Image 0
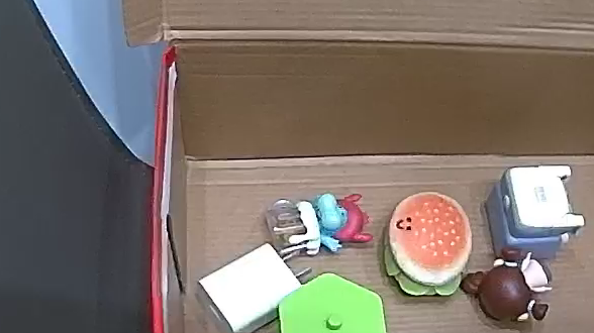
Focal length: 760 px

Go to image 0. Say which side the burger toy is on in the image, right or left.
right
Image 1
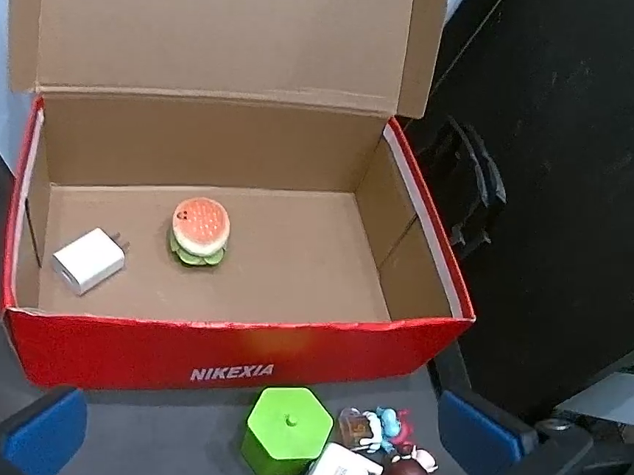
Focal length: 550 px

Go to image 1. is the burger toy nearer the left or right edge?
left
